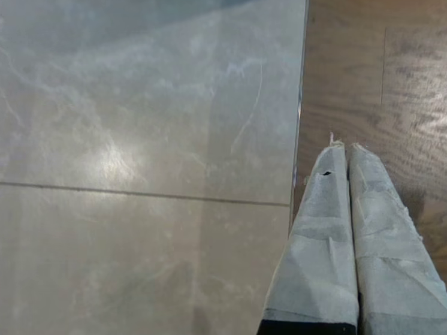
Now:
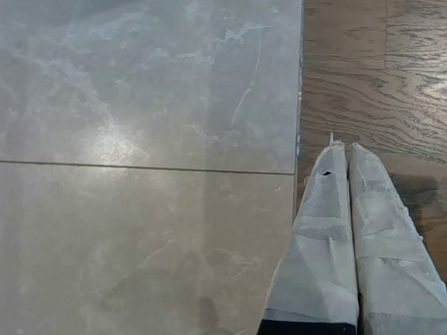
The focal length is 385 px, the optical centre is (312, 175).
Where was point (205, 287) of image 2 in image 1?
[198, 314]
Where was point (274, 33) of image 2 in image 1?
[275, 67]
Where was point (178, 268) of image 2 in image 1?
[172, 295]
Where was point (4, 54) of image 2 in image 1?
[12, 79]
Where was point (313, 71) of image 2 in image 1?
[311, 105]
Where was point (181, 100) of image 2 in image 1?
[182, 130]
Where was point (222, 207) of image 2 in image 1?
[218, 235]
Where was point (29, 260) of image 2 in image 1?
[24, 282]
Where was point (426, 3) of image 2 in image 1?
[422, 44]
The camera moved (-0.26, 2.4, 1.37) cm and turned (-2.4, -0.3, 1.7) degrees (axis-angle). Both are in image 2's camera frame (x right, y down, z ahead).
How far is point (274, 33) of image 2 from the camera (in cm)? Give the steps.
Match in image 1: (275, 67)
Lens distortion: small
Without the rotation = (275, 67) rotated by (2.4, 0.3, -1.7) degrees = (273, 51)
Parallax in y = 51 - 33 = 18 px
Pixels from centre = 51 - 175 = -124 px
Depth = (focal length * move down - pixels from centre * move ahead) / parallax = (385 * 2.4 - (-124) * 1.37) / 18 = (924 - (-169.88)) / 18 = 1093.88 / 18 = 60.8 cm
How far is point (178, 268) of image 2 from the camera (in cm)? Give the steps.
Match in image 1: (172, 295)
Lens distortion: small
Without the rotation = (172, 295) rotated by (2.4, 0.3, -1.7) degrees = (179, 281)
Parallax in y = 281 - 268 = 13 px
Pixels from centre = 281 - 175 = 106 px
Depth = (focal length * move down - pixels from centre * move ahead) / parallax = (385 * 2.4 - 106 * 1.37) / 13 = (924 - 145.22) / 13 = 778.78 / 13 = 59.9 cm
